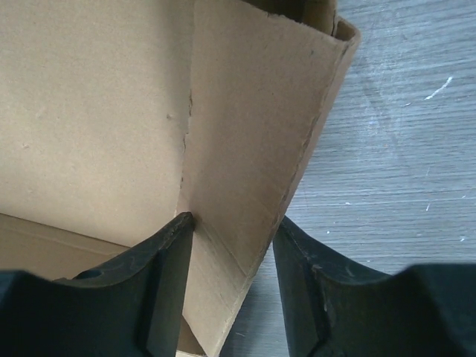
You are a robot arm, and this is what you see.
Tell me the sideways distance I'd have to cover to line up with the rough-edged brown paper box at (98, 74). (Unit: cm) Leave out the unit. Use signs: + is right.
-6.5

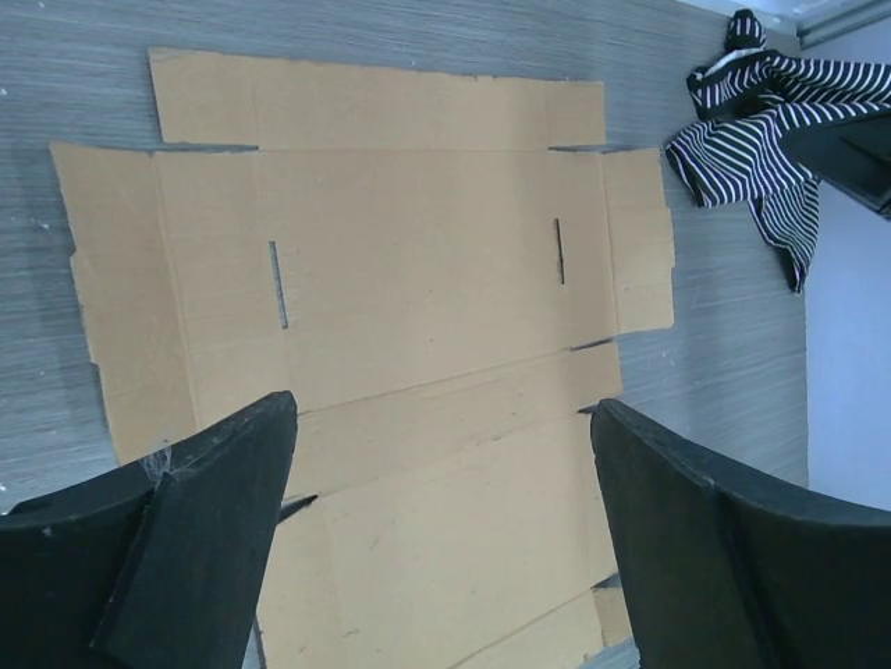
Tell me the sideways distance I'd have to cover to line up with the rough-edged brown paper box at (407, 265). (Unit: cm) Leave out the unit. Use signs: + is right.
-2.9

